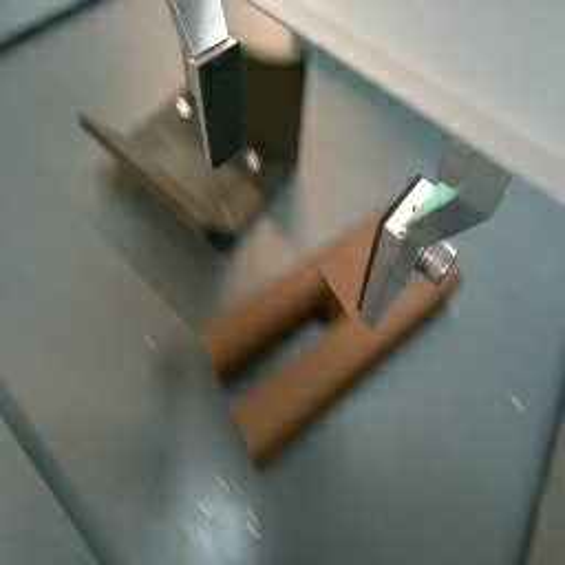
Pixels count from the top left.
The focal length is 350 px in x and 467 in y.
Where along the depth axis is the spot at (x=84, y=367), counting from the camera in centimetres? From where the picture was taken, the spot at (x=84, y=367) is about 20.2 centimeters away.
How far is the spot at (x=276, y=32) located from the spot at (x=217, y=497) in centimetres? As the crow flies, the spot at (x=276, y=32) to the spot at (x=217, y=497) is 33.9 centimeters.
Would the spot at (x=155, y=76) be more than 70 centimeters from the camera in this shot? no
